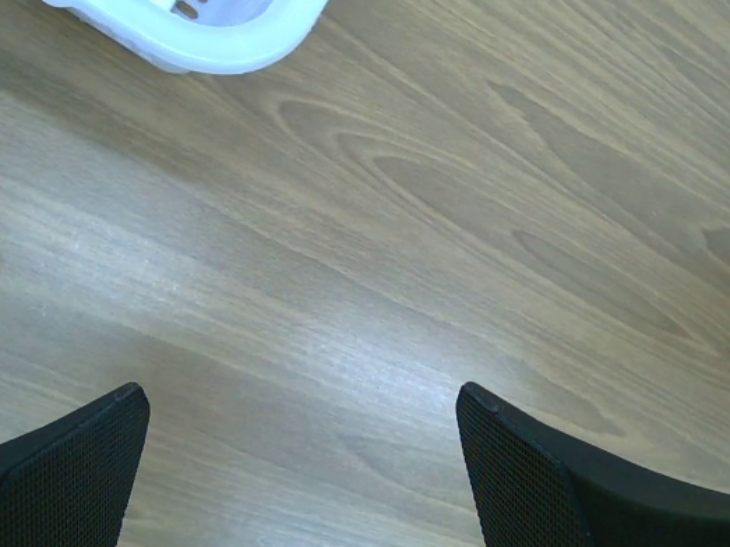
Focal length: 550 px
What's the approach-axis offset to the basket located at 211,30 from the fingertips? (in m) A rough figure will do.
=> 0.09 m along the approach axis.
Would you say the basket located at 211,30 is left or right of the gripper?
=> Left, I think.
